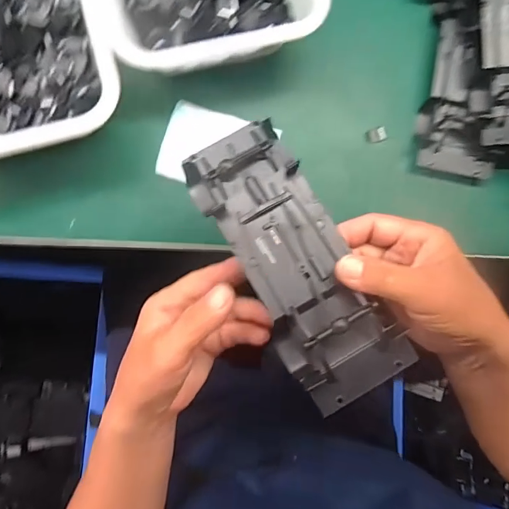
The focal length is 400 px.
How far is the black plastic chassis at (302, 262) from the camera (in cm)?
26.8
